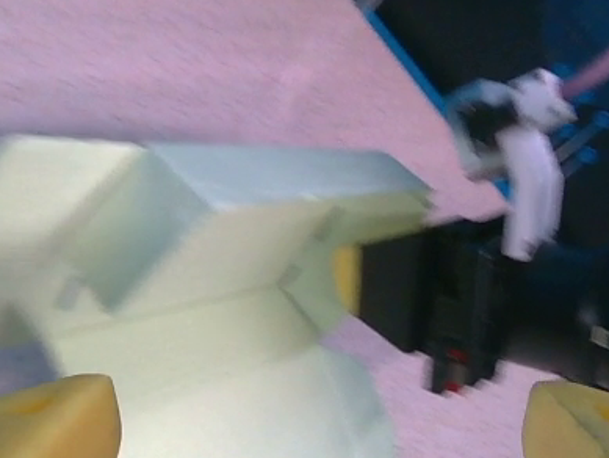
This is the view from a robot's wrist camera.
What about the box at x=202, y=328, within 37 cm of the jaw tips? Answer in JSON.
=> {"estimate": true}
